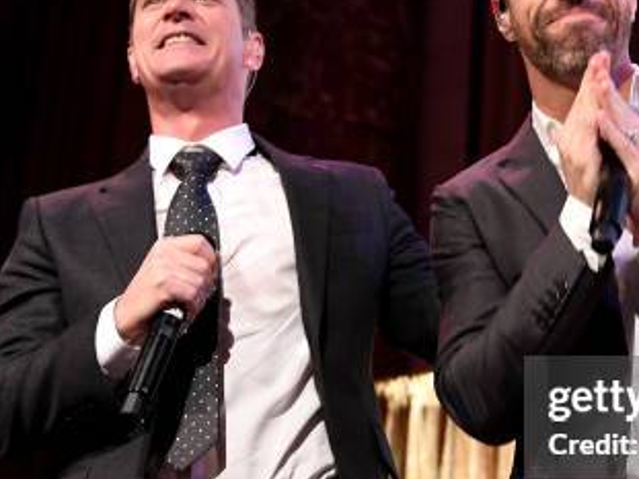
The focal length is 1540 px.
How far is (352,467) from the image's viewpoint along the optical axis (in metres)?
1.96

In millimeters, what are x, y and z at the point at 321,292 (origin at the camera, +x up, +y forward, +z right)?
(-72, 2082, 3)

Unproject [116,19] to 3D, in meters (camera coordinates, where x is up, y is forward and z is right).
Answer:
(0.92, 6.51, -0.85)

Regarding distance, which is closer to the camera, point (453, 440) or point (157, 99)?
point (157, 99)

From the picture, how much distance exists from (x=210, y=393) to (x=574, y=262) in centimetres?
52

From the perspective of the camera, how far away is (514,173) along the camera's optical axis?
2.00m

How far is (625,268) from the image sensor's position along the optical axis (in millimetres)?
1847

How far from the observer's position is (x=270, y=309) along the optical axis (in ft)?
6.81

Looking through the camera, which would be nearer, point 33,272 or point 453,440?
point 33,272

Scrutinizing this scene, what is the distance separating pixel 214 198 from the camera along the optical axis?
2.19 meters

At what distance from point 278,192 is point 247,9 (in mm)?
372

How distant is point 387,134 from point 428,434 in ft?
3.82

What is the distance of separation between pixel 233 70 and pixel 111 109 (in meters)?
4.05

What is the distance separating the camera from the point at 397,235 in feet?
7.50

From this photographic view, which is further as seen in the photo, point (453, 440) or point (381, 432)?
point (453, 440)

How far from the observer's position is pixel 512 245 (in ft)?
6.33

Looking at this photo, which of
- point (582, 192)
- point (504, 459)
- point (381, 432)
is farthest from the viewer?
point (504, 459)

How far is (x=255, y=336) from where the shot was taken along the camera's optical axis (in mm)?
2049

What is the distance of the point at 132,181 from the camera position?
2241 millimetres

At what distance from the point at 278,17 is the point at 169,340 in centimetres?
406

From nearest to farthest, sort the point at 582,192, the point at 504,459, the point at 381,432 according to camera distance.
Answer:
the point at 582,192 < the point at 381,432 < the point at 504,459

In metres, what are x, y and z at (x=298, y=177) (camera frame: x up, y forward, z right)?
(0.09, 2.23, -0.03)

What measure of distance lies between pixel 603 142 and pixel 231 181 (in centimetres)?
67
